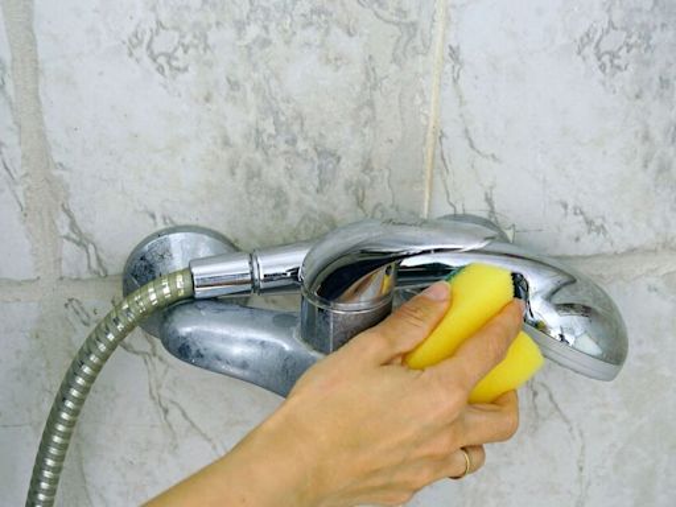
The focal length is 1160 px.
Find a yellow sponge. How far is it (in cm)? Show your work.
Pixel: (469, 320)
Edge pixels: (461, 270), (498, 395)
Apparent size = sqrt((498 - 461)^2 + (395 - 270)^2) = 130 px
Real size ≈ 7.5 cm
Depth = focal length * real size / apparent size = 1160 * 7.5 / 130 = 66.9 cm
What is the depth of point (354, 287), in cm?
65.2
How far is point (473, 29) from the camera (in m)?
0.698
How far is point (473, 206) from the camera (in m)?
0.748
